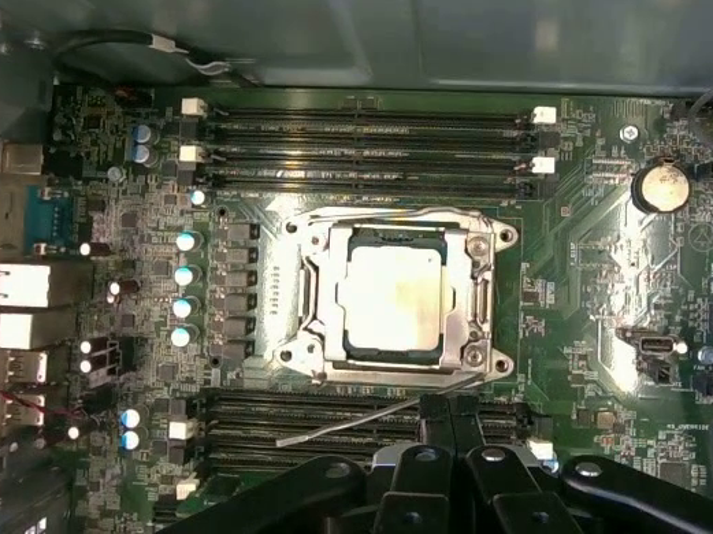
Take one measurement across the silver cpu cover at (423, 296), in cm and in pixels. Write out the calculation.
Physical span: about 8.2 cm
Edge pixels: (300, 293), (492, 299)
Span in pixels = sqrt((492 - 300)^2 + (299 - 293)^2) = 192 px
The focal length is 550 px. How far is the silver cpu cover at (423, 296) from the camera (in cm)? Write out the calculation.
Depth = focal length * physical span / span in pixels = 550 * 8.2 / 192 = 23.5 cm
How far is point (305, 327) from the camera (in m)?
0.233
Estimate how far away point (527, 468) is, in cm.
11.1
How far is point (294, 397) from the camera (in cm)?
23.4
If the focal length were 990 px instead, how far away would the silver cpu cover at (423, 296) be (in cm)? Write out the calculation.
Depth = focal length * physical span / span in pixels = 990 * 8.2 / 192 = 42.3 cm
